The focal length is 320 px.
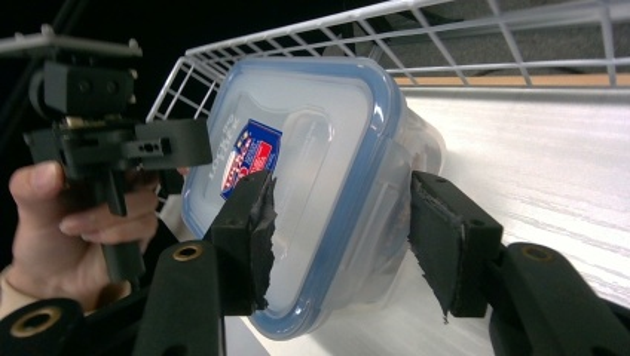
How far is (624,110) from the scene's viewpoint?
23.1 centimetres

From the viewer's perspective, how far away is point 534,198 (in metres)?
0.25

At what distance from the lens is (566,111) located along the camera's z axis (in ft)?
0.83

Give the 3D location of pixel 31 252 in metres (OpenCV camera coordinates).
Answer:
(-0.199, 0.052, 0.226)

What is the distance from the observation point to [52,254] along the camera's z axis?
0.759 feet

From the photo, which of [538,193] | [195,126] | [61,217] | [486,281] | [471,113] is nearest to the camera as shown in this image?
[486,281]

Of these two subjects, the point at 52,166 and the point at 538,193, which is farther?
the point at 538,193

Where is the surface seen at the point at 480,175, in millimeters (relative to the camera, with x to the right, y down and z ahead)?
(146, -3, 281)

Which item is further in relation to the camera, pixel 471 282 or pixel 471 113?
pixel 471 113

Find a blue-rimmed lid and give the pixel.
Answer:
(297,149)

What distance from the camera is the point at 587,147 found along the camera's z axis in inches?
9.38

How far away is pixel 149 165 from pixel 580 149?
295 mm

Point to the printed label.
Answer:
[251,157]

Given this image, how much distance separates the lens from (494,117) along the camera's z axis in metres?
0.29

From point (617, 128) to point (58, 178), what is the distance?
0.37 m

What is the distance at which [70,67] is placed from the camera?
0.645 ft

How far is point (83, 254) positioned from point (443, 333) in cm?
30.2

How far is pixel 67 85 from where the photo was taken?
197 millimetres

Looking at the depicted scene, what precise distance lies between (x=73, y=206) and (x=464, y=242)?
0.25 metres
